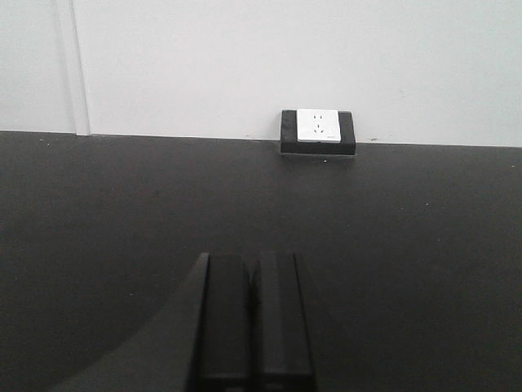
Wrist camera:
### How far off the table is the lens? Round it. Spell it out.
Ten inches

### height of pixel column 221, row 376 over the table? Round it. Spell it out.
Eight inches

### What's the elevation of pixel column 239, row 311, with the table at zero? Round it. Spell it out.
Eight inches

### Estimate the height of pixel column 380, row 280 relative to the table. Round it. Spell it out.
Zero inches

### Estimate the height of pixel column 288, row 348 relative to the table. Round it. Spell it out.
Eight inches

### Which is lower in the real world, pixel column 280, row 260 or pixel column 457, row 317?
Pixel column 457, row 317

